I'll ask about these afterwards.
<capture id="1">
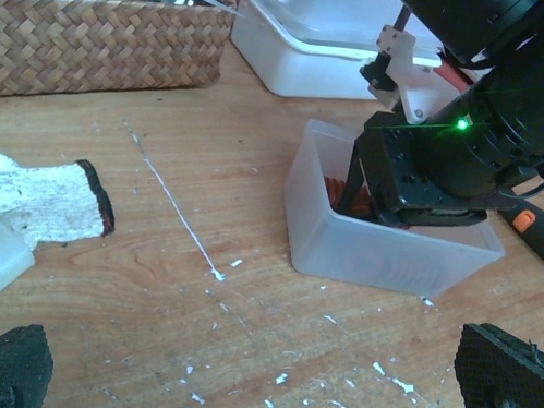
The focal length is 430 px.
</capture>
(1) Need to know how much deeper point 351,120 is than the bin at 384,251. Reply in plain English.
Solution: The gap is 9.0 in.
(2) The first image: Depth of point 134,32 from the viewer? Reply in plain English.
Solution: Maybe 13.7 in.
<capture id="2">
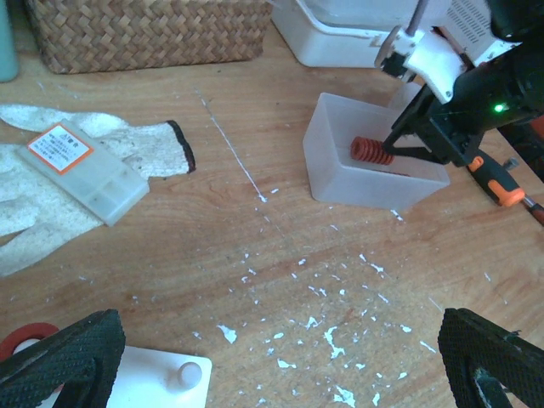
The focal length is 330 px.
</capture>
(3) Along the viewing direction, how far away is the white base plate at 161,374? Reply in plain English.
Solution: Looks like 8.9 in.
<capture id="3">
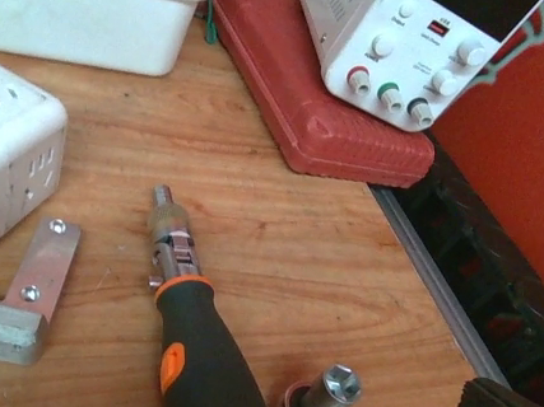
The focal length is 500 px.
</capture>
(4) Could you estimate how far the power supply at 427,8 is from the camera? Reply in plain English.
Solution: Somewhere near 12.3 in.
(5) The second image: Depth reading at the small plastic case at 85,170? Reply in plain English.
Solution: It's about 10.8 in away.
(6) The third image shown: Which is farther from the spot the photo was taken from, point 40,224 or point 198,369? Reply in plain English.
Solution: It's point 40,224.
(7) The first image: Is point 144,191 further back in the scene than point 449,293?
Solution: no
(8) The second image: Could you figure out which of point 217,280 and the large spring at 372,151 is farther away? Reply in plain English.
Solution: The large spring at 372,151 is farther.
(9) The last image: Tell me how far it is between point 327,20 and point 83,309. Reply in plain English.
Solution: Somewhere around 10.6 in.
